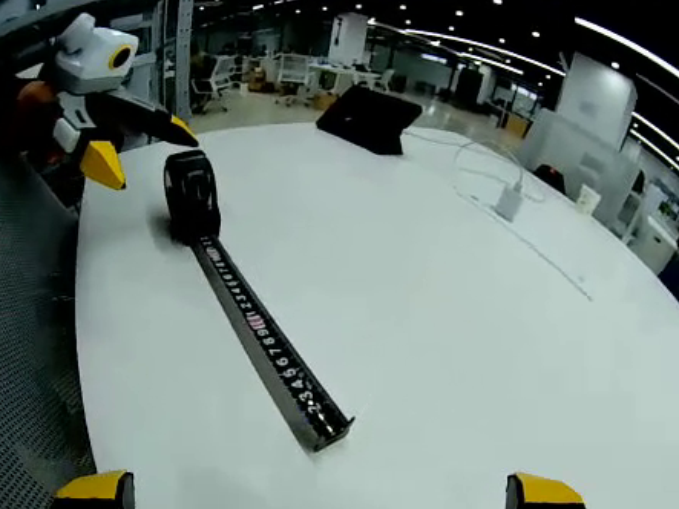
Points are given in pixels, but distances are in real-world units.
Q: Please estimate how far the spot at <290, 98> lies from the spot at <380, 59>. Use a full sentence.
A: A straight line from the spot at <290, 98> to the spot at <380, 59> would be 198.4 centimetres long.
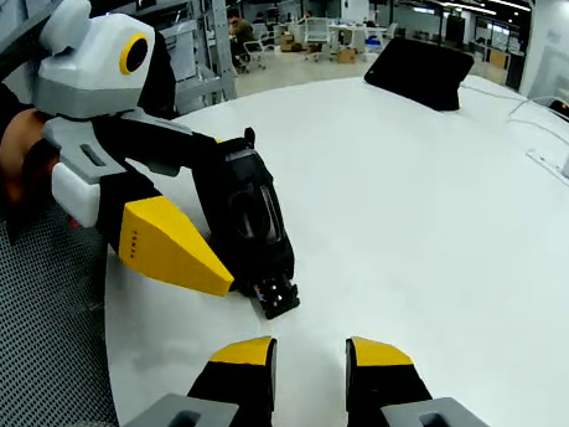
Q: Please estimate how far the spot at <480, 247> lies from the spot at <484, 302>. Use a full sentence.
A: A straight line from the spot at <480, 247> to the spot at <484, 302> would be 5.5 centimetres long.
